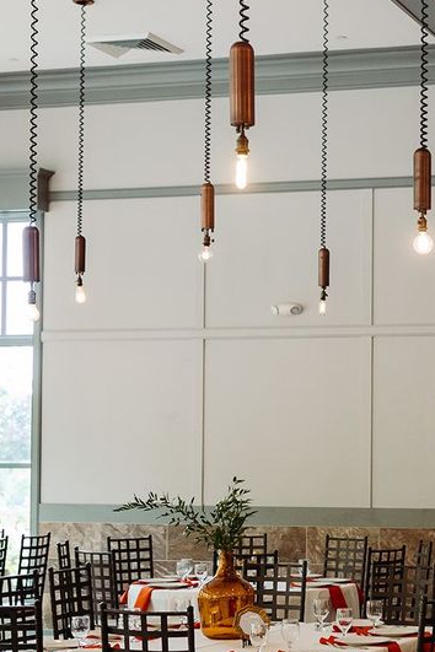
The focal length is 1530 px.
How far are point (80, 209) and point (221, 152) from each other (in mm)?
1294

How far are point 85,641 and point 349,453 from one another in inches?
206

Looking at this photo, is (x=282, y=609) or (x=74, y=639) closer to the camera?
(x=74, y=639)

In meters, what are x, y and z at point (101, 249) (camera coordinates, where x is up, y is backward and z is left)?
(0.66, -13.25, 1.01)

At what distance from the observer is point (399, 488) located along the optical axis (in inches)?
481

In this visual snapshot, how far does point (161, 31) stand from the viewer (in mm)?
11706

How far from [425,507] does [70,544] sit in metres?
3.08

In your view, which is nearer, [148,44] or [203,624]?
[203,624]

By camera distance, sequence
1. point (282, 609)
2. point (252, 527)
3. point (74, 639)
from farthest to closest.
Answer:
point (252, 527), point (282, 609), point (74, 639)

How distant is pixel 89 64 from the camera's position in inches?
512

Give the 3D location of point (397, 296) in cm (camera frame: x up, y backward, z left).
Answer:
(24, -1233, -145)

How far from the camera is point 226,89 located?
1287 centimetres

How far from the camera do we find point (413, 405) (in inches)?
481

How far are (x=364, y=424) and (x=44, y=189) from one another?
3.50 m

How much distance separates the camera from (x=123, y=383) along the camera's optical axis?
13.1m

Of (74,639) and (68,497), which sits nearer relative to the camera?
(74,639)

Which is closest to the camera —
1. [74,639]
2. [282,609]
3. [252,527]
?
[74,639]

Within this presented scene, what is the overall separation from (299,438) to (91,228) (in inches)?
103

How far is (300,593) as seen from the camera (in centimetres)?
933

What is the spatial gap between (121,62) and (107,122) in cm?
65

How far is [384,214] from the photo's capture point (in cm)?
1242

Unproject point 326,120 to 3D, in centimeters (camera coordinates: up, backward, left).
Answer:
(170, -1262, -90)

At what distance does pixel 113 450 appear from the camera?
13.1 meters
